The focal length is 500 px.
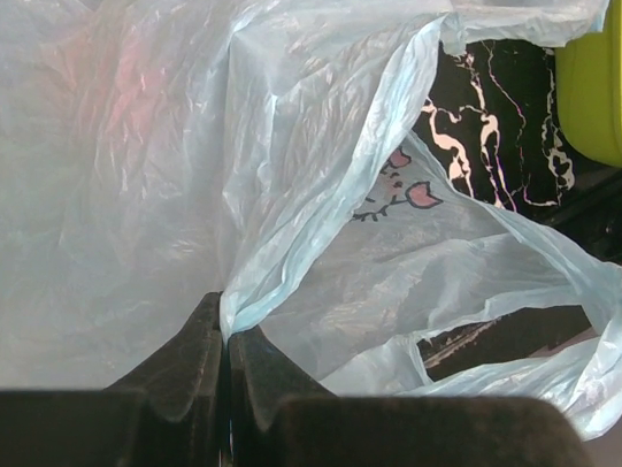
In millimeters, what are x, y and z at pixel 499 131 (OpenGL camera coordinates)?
(161, 88, -463)

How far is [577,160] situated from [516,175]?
2.74 inches

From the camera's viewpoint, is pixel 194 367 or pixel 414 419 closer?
pixel 414 419

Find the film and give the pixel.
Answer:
(100, 174)

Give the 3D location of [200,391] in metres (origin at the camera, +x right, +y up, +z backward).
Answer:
(-0.017, -0.025, -0.076)

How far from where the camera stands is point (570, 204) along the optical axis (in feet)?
1.669

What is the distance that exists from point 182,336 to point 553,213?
0.472 meters

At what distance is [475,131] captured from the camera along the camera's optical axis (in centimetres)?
45.3

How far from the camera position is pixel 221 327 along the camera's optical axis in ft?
0.367

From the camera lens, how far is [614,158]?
0.441 metres

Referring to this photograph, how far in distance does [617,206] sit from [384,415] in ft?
1.843

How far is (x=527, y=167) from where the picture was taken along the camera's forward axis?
0.481 meters

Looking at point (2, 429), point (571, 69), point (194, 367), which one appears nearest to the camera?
point (2, 429)

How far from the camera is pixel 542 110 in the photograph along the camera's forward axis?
18.85 inches

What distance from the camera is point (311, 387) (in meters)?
0.083

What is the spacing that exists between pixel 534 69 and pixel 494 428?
49.4 centimetres

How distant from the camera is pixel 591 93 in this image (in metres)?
0.435

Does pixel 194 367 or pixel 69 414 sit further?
pixel 194 367
